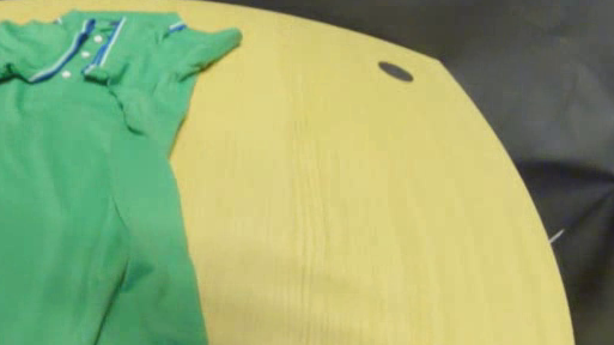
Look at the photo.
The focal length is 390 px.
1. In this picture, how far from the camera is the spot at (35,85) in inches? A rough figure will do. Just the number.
12
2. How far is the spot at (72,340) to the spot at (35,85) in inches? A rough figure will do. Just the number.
11
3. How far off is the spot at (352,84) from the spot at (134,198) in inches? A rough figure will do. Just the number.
13
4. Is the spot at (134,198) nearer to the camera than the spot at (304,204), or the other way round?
spot at (134,198)
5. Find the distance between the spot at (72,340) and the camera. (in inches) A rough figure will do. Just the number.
6
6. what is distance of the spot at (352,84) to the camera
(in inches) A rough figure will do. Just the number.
18
